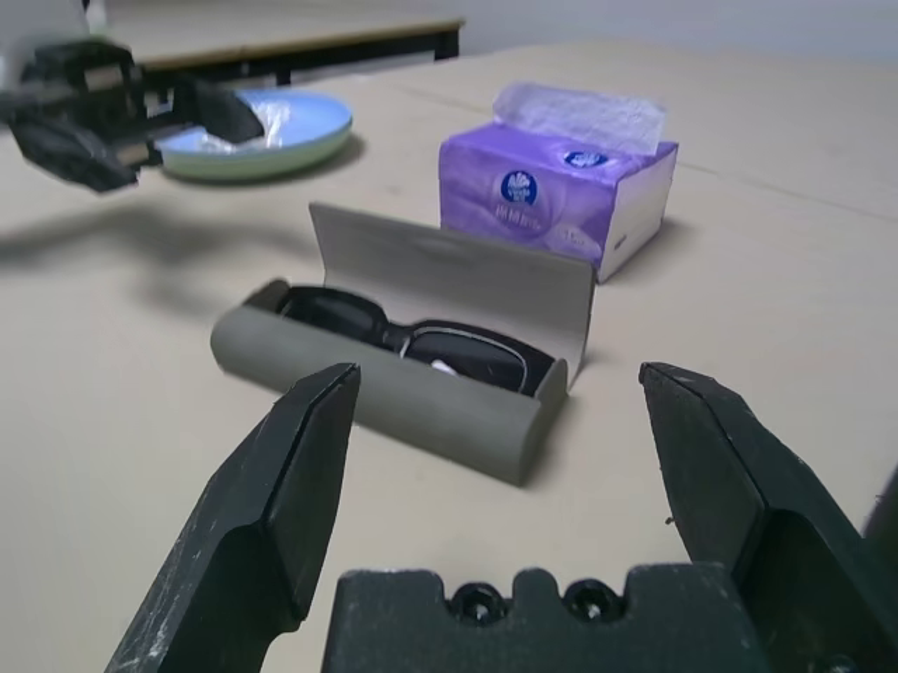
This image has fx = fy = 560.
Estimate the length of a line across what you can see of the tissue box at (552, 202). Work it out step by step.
Actual size ≈ 14.0 cm
Edge pixels: (441, 190), (661, 215)
Apparent size = √((661 - 441)² + (215 - 190)²) = 221 px
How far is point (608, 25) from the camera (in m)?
1.289
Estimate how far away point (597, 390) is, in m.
0.243
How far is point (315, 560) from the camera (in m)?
0.093
